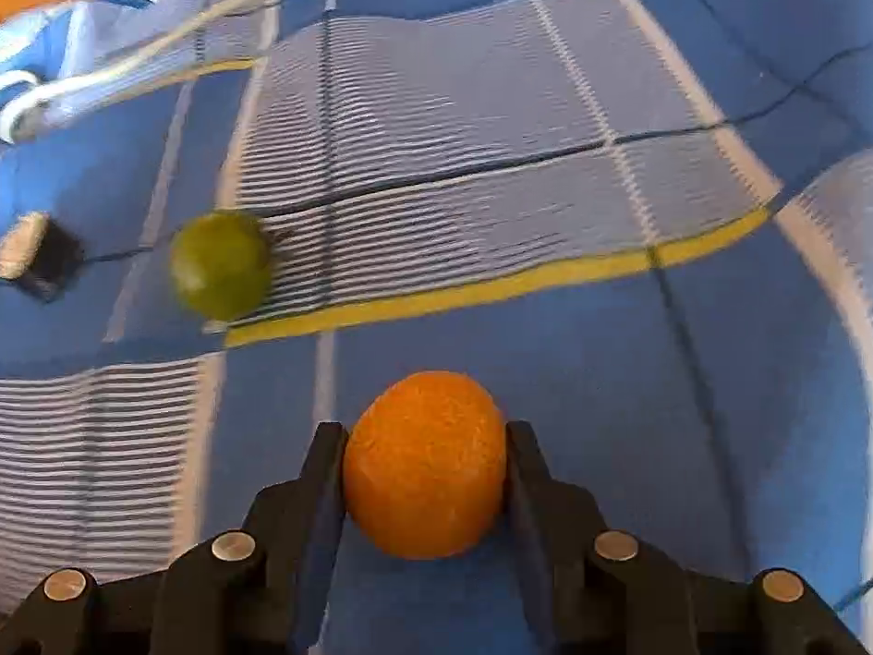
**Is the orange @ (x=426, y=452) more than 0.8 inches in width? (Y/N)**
Y

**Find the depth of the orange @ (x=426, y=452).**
4 inches

